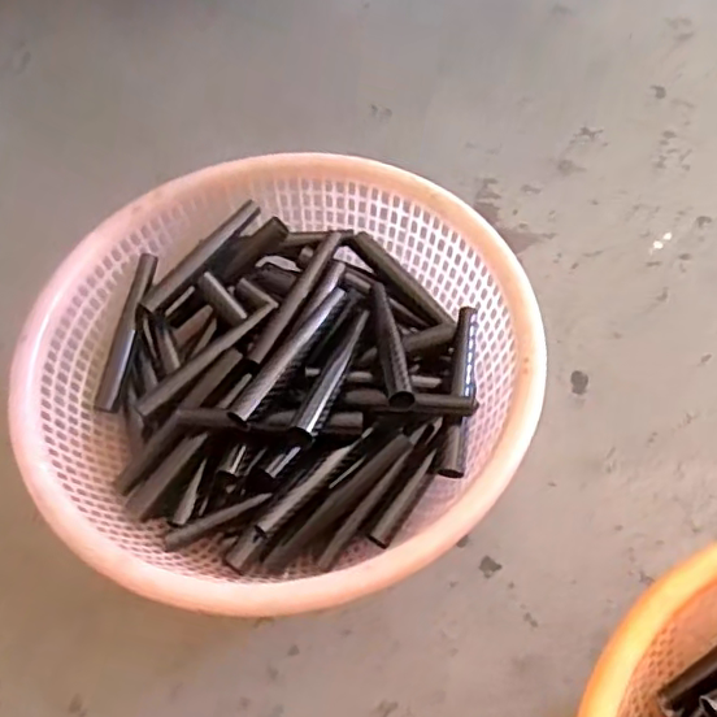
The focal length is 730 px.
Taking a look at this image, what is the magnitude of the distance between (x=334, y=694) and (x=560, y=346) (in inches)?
14.59

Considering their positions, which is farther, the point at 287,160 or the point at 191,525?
the point at 287,160

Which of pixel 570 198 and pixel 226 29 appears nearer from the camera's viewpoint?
pixel 570 198

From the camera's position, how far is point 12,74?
96.6 cm

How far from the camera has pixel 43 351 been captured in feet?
1.938

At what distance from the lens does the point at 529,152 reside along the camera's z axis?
83.8 cm

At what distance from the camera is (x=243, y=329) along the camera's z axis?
64.5 centimetres

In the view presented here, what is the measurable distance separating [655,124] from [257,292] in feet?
1.691

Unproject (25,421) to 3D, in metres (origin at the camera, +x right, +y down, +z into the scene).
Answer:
(-0.251, 0.048, 0.551)

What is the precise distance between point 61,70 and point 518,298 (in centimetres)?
72.0

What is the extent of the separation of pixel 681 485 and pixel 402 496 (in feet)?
0.799

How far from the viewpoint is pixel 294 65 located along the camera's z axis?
0.940m

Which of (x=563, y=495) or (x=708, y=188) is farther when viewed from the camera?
(x=708, y=188)

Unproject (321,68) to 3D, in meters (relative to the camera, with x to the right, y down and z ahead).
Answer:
(-0.047, -0.372, 0.938)

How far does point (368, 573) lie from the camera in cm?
48.8

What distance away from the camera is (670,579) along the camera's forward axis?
18.05 inches

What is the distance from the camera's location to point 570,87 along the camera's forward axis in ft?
2.932

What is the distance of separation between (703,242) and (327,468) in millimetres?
469

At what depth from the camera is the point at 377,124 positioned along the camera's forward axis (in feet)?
2.888

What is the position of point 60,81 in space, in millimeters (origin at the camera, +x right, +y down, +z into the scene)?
(-388, -361, 951)

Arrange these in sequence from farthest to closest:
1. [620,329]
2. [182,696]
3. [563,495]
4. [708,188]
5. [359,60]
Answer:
[359,60] > [708,188] > [620,329] > [563,495] > [182,696]

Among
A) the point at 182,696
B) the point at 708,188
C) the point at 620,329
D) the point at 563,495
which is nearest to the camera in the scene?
the point at 182,696

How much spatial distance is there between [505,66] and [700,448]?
549mm
